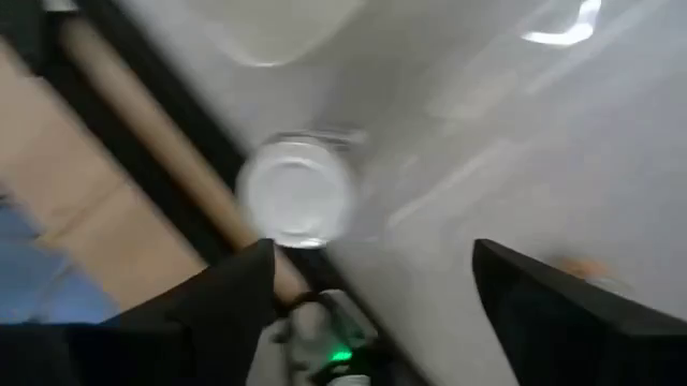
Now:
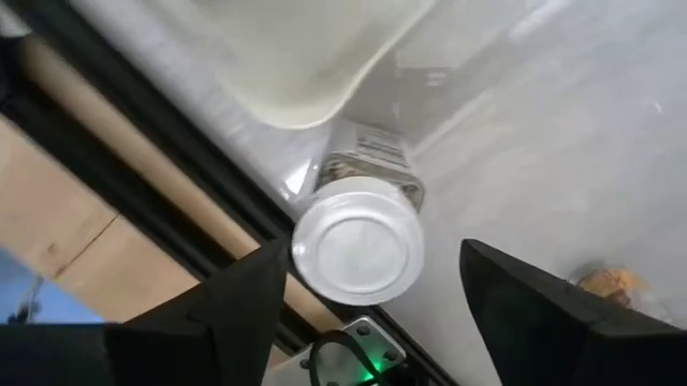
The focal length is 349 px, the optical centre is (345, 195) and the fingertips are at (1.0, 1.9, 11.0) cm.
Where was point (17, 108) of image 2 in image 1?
[53, 73]
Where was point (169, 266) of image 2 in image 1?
[162, 236]
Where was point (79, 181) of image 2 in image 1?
[97, 144]
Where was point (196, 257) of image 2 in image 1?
[186, 225]
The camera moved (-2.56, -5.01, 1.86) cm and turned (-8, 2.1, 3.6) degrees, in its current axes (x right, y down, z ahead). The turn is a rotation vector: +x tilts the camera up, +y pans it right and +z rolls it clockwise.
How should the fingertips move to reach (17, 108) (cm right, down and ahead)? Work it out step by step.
Match in image 1: (53, 73)
Lens distortion: small
Corrected for the turn = (53, 73) rotated by (8, -2.1, -3.6) degrees = (3, 31)
Shift in y = 31 - 108 = -77 px
Pixels from centre = 31 - 195 = -164 px
Depth = (focal length · move down - pixels from centre · move ahead) / shift = (349 · (-5.01) - (-164) · 1.86) / (-77) = (-1748.49 - (-305.04)) / (-77) = -1443.45 / (-77) = 18.7 cm
Right of the camera ≈ -17.8 cm
Down from the camera ≈ -4.7 cm
From the fingertips = (right, down, depth) - fingertips = (-17.8, -4.7, 18.7) - (1.0, 1.9, 11.0) = (-18.8, -6.6, 7.7) cm
Between the fingers? no
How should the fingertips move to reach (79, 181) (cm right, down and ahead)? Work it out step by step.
Match in image 1: (97, 144)
Lens distortion: small
Corrected for the turn = (97, 144) rotated by (8, -2.1, -3.6) degrees = (65, 108)
Shift in y = 108 - 181 = -73 px
Pixels from centre = 108 - 195 = -87 px
Depth = (focal length · move down - pixels from centre · move ahead) / shift = (349 · (-5.01) - (-87) · 1.86) / (-73) = (-1748.49 - (-161.82)) / (-73) = -1586.67 / (-73) = 21.7 cm
Right of the camera ≈ -16.7 cm
Down from the camera ≈ -0.9 cm
From the fingertips = (right, down, depth) - fingertips = (-16.7, -0.9, 21.7) - (1.0, 1.9, 11.0) = (-17.7, -2.8, 10.7) cm
Between the fingers? no
